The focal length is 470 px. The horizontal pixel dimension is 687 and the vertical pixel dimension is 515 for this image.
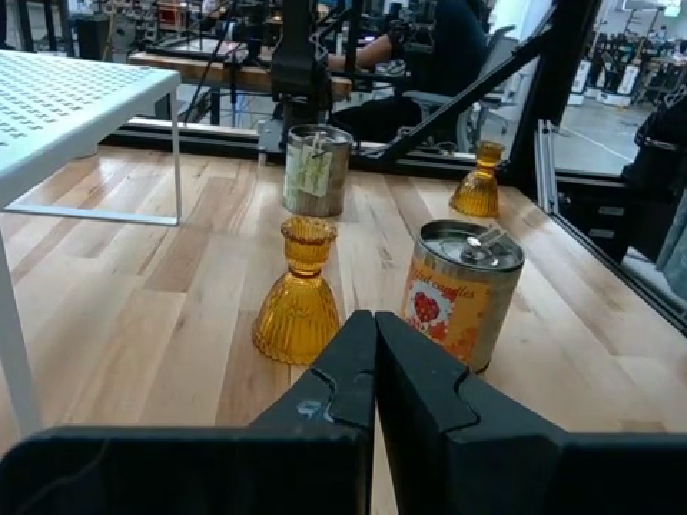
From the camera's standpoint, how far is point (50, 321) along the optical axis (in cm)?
33.3

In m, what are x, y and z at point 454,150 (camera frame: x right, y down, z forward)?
(0.189, -0.182, 0.799)

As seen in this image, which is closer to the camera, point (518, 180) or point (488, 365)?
point (488, 365)

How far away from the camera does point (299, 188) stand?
0.551 metres

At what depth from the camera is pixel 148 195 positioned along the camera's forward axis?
1.827 feet

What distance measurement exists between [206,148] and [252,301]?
0.421 meters

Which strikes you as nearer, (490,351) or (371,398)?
(371,398)

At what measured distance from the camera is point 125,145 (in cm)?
71.9

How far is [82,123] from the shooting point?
9.67 inches

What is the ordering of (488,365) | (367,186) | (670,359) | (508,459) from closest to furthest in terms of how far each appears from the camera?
(508,459) → (488,365) → (670,359) → (367,186)

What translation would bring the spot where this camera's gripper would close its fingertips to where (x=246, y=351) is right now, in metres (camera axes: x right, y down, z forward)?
(-0.078, 0.048, 0.226)

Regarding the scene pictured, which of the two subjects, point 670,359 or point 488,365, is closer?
point 488,365

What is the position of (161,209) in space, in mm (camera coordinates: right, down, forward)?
(-210, -55, 529)

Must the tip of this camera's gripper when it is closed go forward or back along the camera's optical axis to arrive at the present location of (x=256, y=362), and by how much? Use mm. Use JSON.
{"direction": "forward", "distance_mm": 216}

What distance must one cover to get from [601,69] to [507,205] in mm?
3311

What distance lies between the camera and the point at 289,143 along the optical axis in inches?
21.28

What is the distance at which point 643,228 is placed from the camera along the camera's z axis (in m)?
0.723

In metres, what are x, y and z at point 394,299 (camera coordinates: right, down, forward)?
(0.046, 0.039, 0.424)

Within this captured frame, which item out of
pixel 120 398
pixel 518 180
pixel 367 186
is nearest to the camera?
pixel 120 398

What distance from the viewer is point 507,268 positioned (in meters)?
0.310

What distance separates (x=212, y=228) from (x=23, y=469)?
487 mm

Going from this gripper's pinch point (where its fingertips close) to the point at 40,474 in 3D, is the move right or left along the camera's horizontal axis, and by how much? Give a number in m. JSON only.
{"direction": "left", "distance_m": 0.031}

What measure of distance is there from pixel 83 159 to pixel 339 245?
40.5cm

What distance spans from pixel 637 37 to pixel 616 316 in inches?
140.74

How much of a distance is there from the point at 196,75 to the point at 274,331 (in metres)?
1.711

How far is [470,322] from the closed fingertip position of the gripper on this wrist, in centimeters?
23.0

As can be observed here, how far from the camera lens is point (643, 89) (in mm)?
3185
